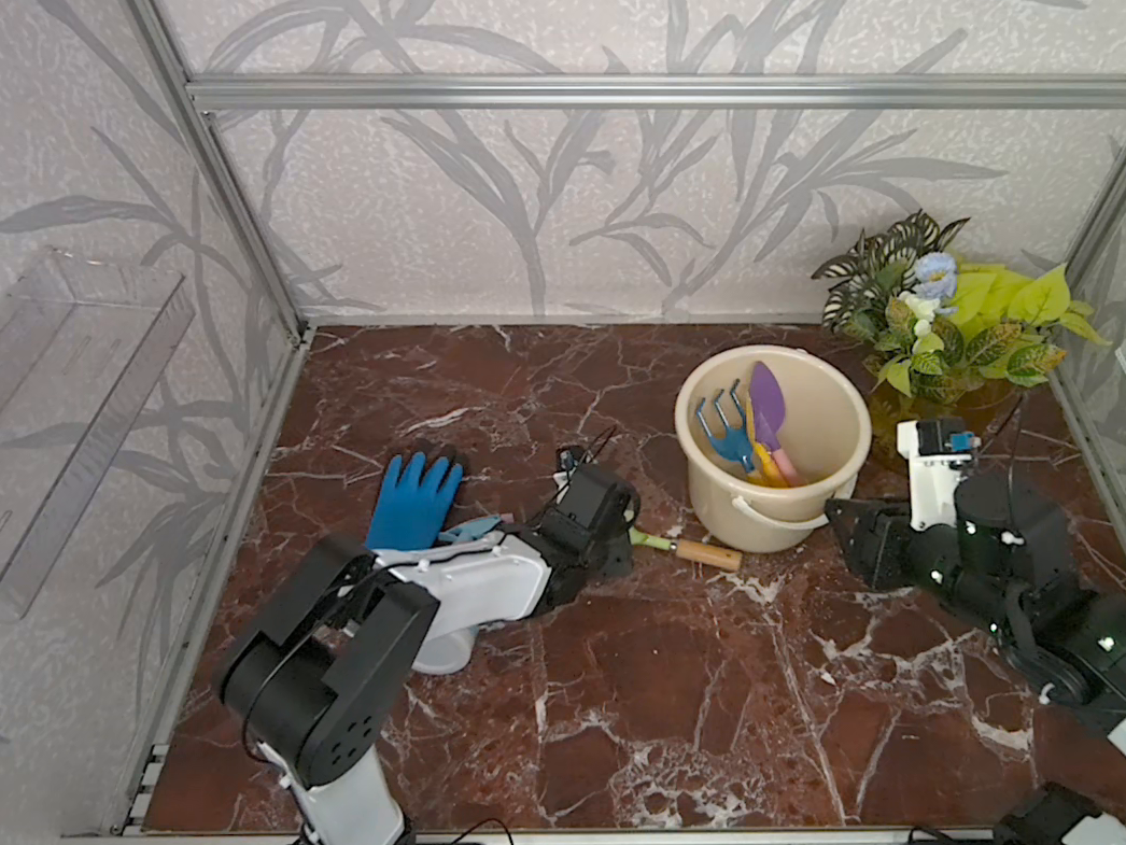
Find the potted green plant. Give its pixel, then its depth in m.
(945, 331), 0.922 m
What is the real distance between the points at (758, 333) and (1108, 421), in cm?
51.4
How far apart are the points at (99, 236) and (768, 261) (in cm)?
84.6
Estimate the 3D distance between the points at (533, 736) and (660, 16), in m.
0.816
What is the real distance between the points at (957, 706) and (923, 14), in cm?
78.4
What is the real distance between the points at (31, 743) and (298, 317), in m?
0.668
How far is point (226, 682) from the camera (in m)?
0.484
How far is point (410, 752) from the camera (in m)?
0.832
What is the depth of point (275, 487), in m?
1.048
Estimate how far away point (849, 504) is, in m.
0.695
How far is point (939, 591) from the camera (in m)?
0.619
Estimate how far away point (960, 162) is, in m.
1.070
